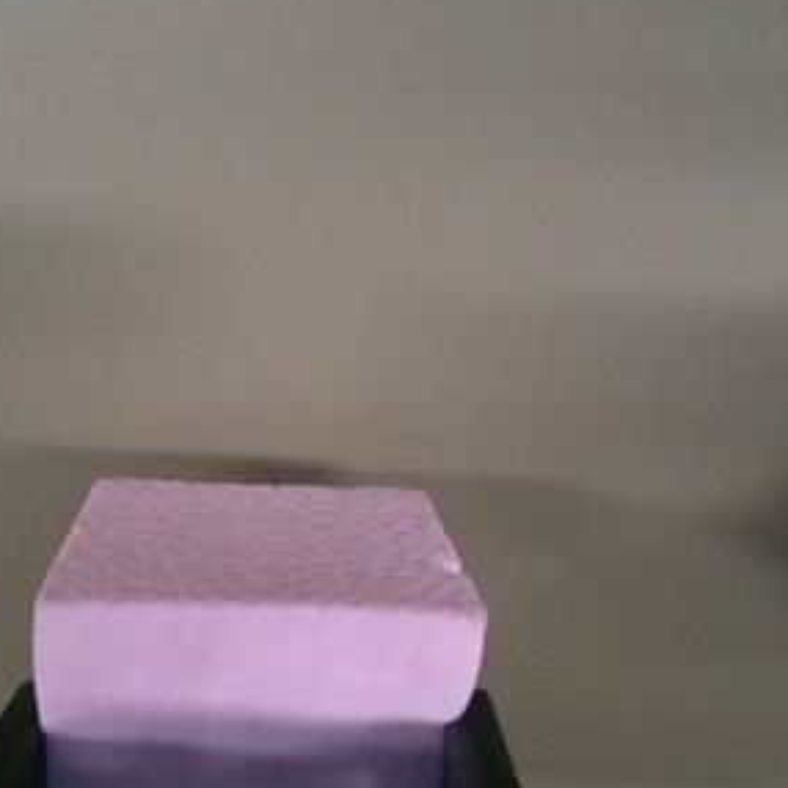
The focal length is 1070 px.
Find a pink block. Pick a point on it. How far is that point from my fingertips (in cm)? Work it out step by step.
Where the fingertips would meet: at (252, 774), depth ≈ 16.4 cm
Pink block: at (260, 654), depth ≈ 14.0 cm
Forward = object depth - fingertip depth = 14.0 - 16.4 = -2.4 cm
Right of the fingertips ≈ 0.3 cm
Down from the fingertips ≈ -2.5 cm
Distance = √(forward² + right² + down²) = √((-2.4)² + 0.3² + (-2.5)²) = 3.5 cm
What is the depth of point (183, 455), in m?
0.232
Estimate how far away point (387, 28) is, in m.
0.208
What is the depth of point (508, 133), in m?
0.214
